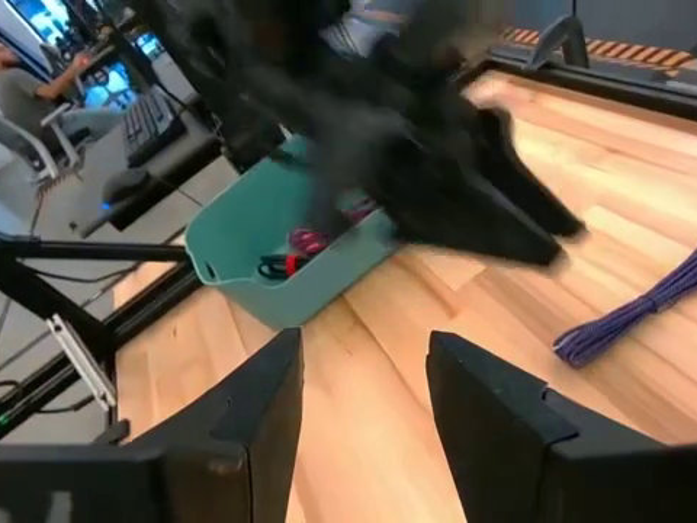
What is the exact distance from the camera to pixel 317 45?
243 millimetres

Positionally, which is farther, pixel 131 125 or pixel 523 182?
pixel 131 125

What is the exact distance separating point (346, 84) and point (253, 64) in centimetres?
5.0

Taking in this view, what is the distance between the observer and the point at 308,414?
0.46m

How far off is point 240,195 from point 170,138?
0.52m

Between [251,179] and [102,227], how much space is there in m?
0.50

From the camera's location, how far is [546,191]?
249 mm

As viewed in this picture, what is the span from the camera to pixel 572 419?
0.07 metres

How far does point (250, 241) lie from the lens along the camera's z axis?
0.63m

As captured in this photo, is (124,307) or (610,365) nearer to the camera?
(610,365)

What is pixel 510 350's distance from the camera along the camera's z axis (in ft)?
1.36

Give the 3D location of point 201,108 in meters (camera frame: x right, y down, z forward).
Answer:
(-0.334, -0.346, 1.045)

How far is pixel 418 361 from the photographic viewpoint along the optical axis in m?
0.45

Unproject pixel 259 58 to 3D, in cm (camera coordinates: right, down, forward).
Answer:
(-4.6, -10.4, 23.9)

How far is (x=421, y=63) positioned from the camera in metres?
0.23

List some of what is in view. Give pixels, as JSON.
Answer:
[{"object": "purple cable", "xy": [657, 304]}, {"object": "tray", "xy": [286, 269]}]

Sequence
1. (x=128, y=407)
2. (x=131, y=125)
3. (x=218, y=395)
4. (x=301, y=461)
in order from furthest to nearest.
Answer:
(x=131, y=125)
(x=128, y=407)
(x=301, y=461)
(x=218, y=395)

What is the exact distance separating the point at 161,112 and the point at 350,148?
1078mm
